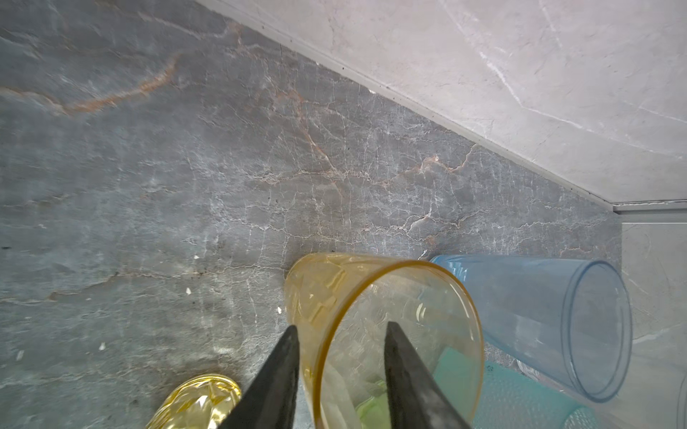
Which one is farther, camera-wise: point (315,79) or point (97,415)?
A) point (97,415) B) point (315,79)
B
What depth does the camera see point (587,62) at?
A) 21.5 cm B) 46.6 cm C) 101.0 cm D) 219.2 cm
A
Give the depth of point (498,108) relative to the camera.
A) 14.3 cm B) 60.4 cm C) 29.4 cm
C
